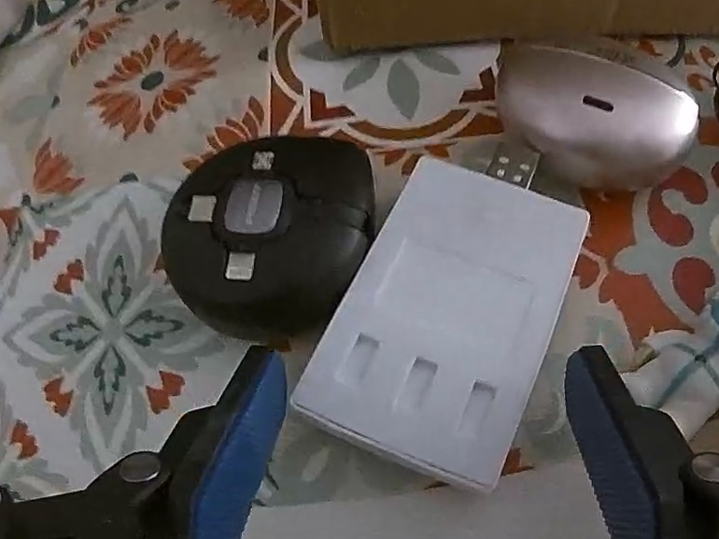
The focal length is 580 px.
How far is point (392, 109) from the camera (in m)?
0.186
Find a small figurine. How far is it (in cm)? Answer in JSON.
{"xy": [703, 370], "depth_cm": 11.7}
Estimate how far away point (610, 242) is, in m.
0.158
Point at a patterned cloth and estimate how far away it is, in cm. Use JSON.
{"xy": [23, 345], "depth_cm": 13.7}
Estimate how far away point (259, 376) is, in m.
0.103
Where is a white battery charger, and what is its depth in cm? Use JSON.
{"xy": [423, 366], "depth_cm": 12.3}
